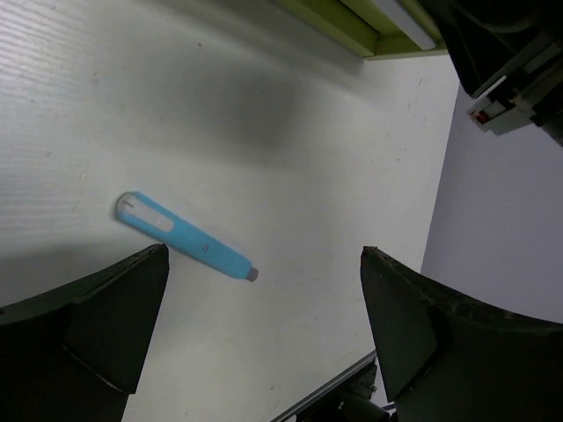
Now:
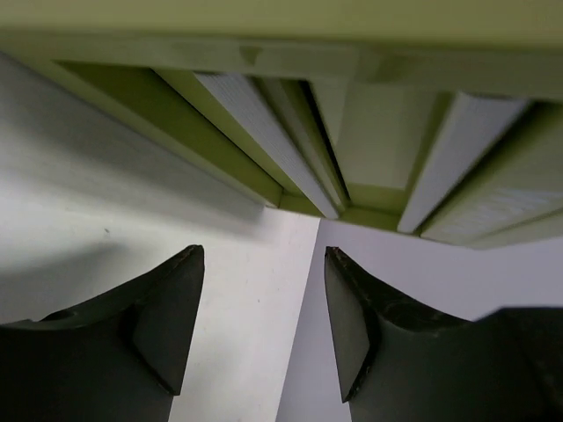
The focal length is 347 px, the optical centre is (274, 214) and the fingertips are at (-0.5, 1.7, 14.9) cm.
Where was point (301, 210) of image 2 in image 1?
[397, 51]
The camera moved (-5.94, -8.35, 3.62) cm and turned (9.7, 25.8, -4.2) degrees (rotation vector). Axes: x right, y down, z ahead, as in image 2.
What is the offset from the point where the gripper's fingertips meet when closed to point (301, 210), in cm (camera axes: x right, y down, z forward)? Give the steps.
Same point in image 1: (397, 51)
Lens distortion: small
With the camera's turn undone = (397, 51) rotated by (-9.7, -25.8, 4.2) degrees = (242, 128)
Disparity in y = 128 - 210 = -82 px
Pixels from centre = 128 - 214 = -86 px
Depth = (focal length * move down - pixels from centre * move ahead) / disparity = (347 * (-8.35) - (-86) * 3.62) / (-82) = (-2897.45 - (-311.32)) / (-82) = -2586.13 / (-82) = 31.5 cm
Right of the camera = (x - centre x) * depth / focal length = (301 - 274) * 31.5 / 347 = 2.5 cm
Down from the camera = (y - centre y) * depth / focal length = (210 - 214) * 31.5 / 347 = -0.4 cm
From the fingertips = (right, down, depth) - fingertips = (2.5, -0.4, 31.5) - (-0.5, 1.7, 14.9) = (3.0, -2.1, 16.6) cm
Is that point where the fingertips would close? no
